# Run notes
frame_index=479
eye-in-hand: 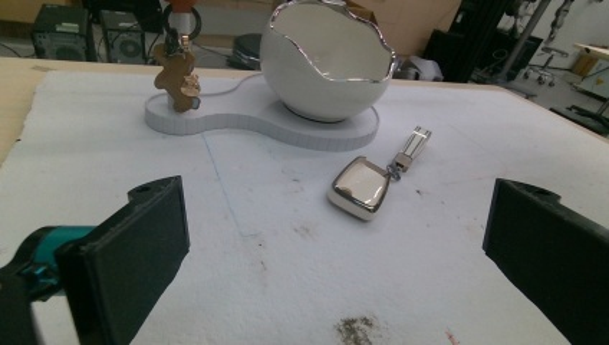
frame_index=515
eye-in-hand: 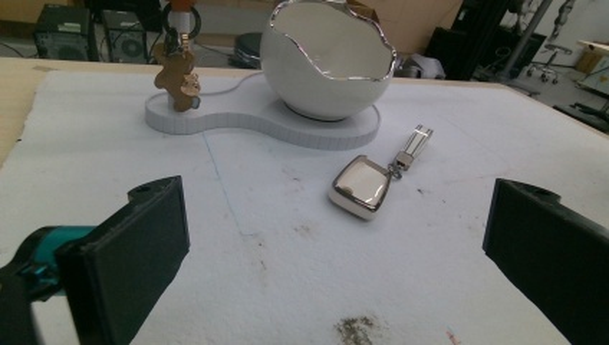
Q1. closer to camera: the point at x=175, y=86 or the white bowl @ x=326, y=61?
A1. The point at x=175, y=86.

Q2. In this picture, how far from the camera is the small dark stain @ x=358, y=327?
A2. 16.7 centimeters.

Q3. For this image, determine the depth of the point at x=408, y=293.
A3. 19.1 centimeters.

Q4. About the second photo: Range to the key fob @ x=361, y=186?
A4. 24.6 centimeters.

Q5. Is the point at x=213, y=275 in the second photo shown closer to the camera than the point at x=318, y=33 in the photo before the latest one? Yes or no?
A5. Yes.

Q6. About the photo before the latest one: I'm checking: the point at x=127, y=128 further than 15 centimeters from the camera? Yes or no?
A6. Yes.

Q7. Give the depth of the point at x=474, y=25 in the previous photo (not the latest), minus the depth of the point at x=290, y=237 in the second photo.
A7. 113.9 centimeters.

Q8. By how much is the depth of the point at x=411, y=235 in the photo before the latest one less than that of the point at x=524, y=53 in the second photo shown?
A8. 324.6 centimeters.

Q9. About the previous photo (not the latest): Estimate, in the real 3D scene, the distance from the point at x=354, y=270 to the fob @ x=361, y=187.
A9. 7.2 centimeters.

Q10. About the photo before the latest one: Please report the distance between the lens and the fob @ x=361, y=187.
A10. 24.7 centimeters.

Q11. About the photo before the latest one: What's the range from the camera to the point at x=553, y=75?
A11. 372.0 centimeters.

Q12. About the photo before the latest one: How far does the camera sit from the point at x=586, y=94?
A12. 346.4 centimeters.

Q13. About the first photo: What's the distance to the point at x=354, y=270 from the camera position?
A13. 19.8 centimeters.

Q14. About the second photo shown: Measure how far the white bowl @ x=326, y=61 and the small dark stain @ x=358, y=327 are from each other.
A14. 29.1 centimeters.

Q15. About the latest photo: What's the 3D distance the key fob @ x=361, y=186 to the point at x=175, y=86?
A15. 17.4 centimeters.

